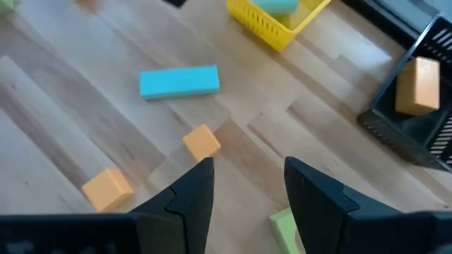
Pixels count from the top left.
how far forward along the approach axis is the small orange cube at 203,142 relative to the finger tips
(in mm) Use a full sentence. The remaining forward travel before the fingers are even with the small orange cube at 203,142 is 116mm.
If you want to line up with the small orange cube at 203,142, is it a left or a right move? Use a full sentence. Relative to the gripper, the small orange cube at 203,142 is on the left.
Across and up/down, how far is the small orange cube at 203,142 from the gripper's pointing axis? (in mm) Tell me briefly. It's 39mm to the left and 39mm down.
